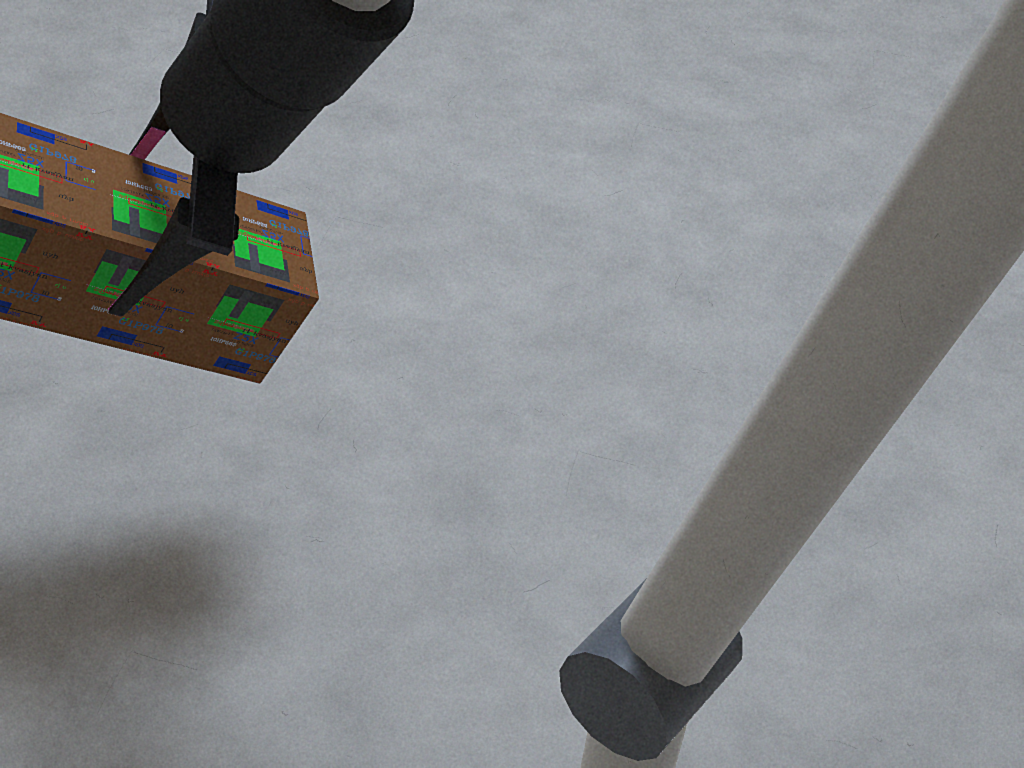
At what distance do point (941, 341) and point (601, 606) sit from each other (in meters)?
0.474

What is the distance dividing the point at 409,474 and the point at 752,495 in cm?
47.6

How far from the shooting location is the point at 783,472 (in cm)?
47.3

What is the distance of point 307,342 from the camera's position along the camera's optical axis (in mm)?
1034

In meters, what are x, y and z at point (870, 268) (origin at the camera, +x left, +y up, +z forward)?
(-0.107, 0.034, 0.414)

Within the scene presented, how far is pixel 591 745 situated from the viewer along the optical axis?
2.080 ft

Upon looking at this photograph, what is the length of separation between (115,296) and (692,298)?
1.763ft

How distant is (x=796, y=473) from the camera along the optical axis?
471 mm

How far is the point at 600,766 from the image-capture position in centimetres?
63.1

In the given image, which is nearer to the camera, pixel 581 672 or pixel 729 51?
pixel 581 672

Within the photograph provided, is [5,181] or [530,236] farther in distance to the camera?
[530,236]

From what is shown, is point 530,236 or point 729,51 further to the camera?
point 729,51

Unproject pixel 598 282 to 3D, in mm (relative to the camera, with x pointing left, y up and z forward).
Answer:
(-70, 82, 1123)

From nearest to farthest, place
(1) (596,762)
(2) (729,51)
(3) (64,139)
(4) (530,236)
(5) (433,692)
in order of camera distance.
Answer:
(1) (596,762)
(3) (64,139)
(5) (433,692)
(4) (530,236)
(2) (729,51)

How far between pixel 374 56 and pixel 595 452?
18.24 inches

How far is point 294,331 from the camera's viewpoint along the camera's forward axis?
753 millimetres

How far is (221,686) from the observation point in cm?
79.4

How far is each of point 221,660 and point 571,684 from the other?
288mm

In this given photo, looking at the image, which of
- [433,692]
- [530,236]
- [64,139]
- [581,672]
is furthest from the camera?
[530,236]

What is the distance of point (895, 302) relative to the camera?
411 mm

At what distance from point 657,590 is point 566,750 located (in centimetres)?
26.2

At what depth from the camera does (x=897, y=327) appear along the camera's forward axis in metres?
0.416

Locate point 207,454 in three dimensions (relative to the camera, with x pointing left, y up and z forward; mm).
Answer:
(205, -47, 936)
